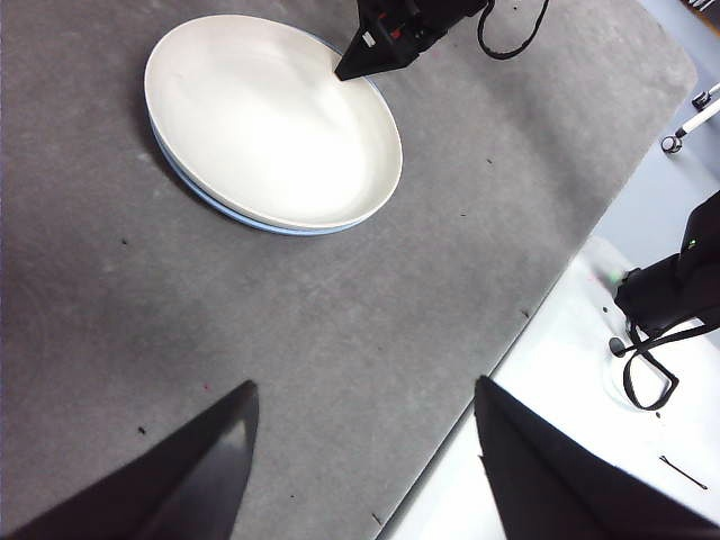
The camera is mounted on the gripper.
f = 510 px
### Tell me whether the white plate at pixel column 294, row 146 sits left of the fingers.
yes

### Do the fingers need to come up or go down in the wrist cam's view to aim at the white plate at pixel column 294, row 146?
up

### camera to the white plate at pixel column 294, row 146 distance pls
(in inches)
16.6 in

